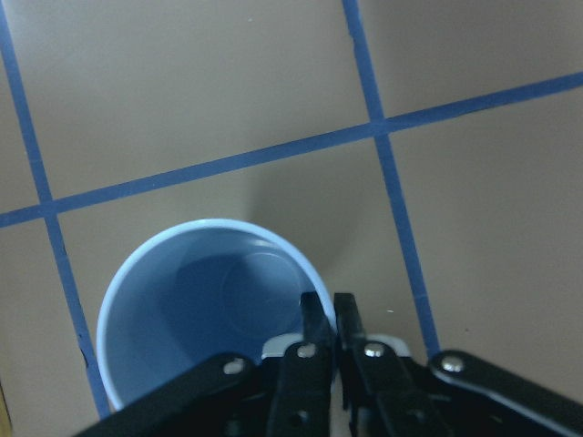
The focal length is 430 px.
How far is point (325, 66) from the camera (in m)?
0.282
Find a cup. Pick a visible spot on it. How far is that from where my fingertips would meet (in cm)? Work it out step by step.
Where the fingertips would meet: at (329, 320), depth ≈ 15.9 cm
Cup: at (213, 286), depth ≈ 23.2 cm
Ahead = object depth - fingertip depth = 23.2 - 15.9 = 7.3 cm
Right of the fingertips ≈ -5.8 cm
Down from the fingertips ≈ -0.1 cm
Straight-line distance = √(ahead² + right² + down²) = √(7.3² + (-5.8)² + (-0.1)²) = 9.3 cm
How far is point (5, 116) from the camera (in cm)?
30.0
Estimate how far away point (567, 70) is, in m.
0.271
